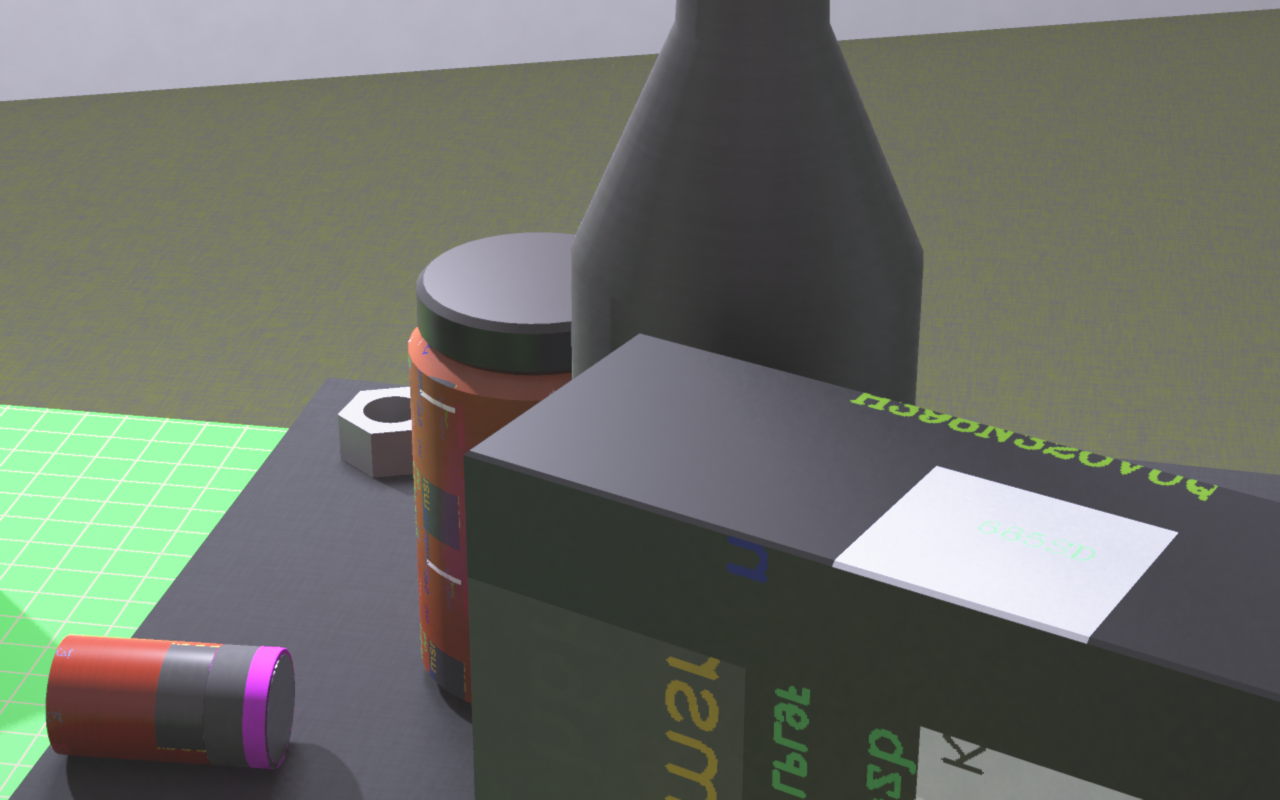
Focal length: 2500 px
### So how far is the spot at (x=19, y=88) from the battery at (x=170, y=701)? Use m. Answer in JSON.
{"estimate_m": 3.32}

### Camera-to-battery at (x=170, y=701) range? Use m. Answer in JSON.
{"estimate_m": 0.67}

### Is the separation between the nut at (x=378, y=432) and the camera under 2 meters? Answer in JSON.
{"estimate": true}

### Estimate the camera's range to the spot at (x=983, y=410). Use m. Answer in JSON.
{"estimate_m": 2.91}

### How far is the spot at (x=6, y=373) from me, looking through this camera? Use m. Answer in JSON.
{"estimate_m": 2.99}

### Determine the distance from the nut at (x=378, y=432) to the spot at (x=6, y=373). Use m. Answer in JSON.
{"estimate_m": 2.27}

